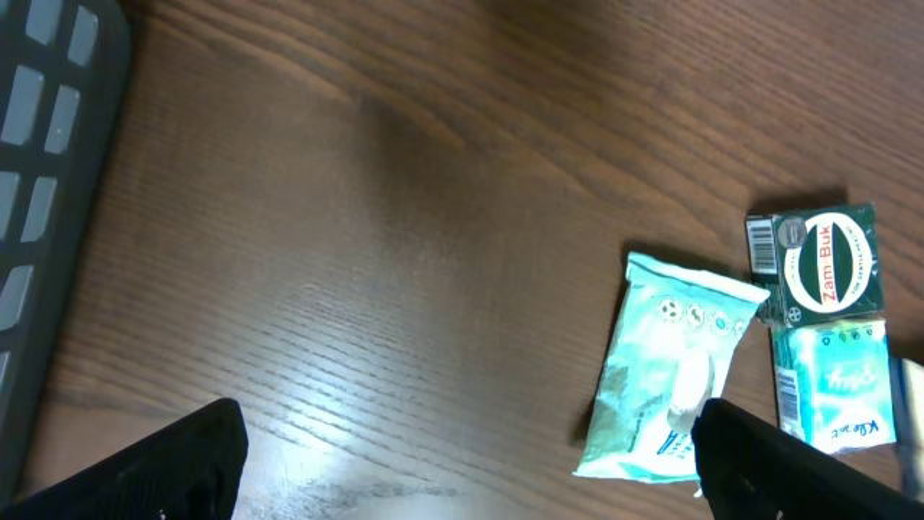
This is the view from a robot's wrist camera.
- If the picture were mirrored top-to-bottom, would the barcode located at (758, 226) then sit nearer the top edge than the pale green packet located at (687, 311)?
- no
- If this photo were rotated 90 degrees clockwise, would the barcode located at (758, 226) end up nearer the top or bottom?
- bottom
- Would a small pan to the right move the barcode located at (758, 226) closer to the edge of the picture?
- no
